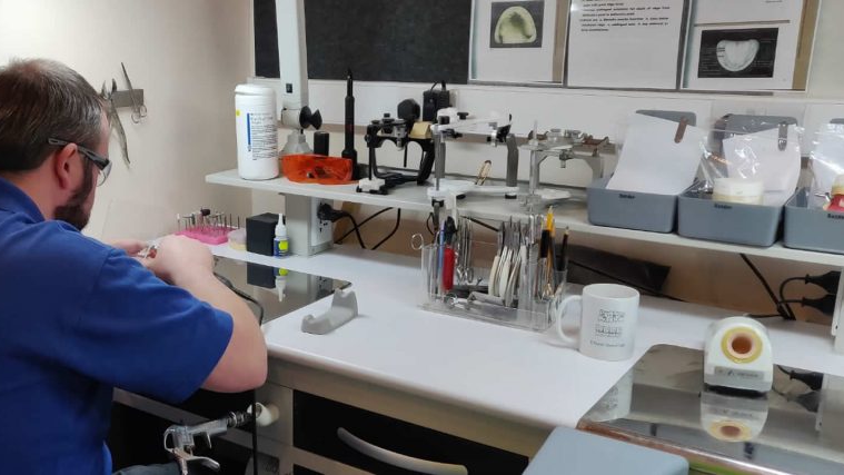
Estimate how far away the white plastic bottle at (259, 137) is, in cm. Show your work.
Opposite edges: (254, 83), (259, 180)
True size ≈ 23.6 cm
Size in the image = √((259 - 254)² + (180 - 83)²) = 97 px
Focal length ≈ 810 px
Depth = focal length · true size / size in the image = 810 · 23.6 / 97 = 197.1 cm
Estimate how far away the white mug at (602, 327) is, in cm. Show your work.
Opposite edges: (553, 316), (639, 316)
True size ≈ 14.7 cm
Size in the image = 639 - 553 = 86 px
Depth = focal length · true size / size in the image = 810 · 14.7 / 86 = 138.5 cm
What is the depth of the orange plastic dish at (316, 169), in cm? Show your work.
Opposite edges: (280, 166), (352, 171)
True size ≈ 17.4 cm
Size in the image = √((352 - 280)² + (171 - 166)²) = 72 px
Depth = focal length · true size / size in the image = 810 · 17.4 / 72 = 195.7 cm
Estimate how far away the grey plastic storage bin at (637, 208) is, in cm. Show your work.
Opposite edges: (586, 200), (677, 211)
True size ≈ 17.0 cm
Size in the image = √((677 - 586)² + (211 - 200)²) = 92 px
Depth = focal length · true size / size in the image = 810 · 17.0 / 92 = 149.7 cm
